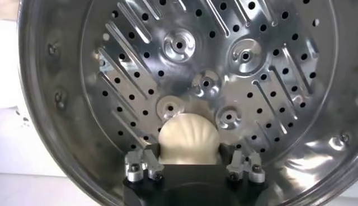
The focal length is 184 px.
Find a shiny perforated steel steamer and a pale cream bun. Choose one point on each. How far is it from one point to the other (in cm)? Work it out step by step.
Shiny perforated steel steamer: pixel (268, 89), depth ≈ 20.9 cm
Pale cream bun: pixel (188, 138), depth ≈ 21.9 cm
Gap across the image ≈ 10.9 cm
Depth gap = 21.9 - 20.9 = 1.0 cm
Total distance = √(gap across the image² + depth gap²) = √(10.9² + 1.0²) = 10.9 cm
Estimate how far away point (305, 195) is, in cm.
18.4
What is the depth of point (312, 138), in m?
0.211
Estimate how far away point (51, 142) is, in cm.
15.4
